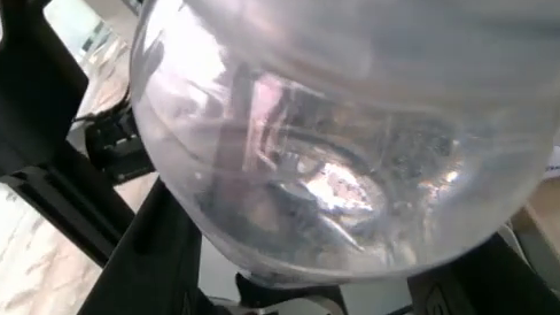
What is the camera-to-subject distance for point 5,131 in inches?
7.76

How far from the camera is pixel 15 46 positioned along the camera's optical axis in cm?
17.8

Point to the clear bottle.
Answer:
[352, 159]

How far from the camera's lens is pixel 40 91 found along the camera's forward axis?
19.6 cm

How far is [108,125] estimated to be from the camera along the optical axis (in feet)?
1.901

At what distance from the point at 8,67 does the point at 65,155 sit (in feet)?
0.222

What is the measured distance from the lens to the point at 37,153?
0.688 ft

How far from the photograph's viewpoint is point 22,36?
178 mm

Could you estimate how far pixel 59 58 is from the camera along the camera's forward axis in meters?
0.198

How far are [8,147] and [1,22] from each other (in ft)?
0.237

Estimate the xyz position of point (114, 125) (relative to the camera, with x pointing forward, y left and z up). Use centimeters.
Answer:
(57.9, 26.3, 5.0)

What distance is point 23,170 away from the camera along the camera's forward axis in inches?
8.65

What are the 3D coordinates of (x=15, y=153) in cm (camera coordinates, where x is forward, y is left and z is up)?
(20.6, 15.2, 0.2)
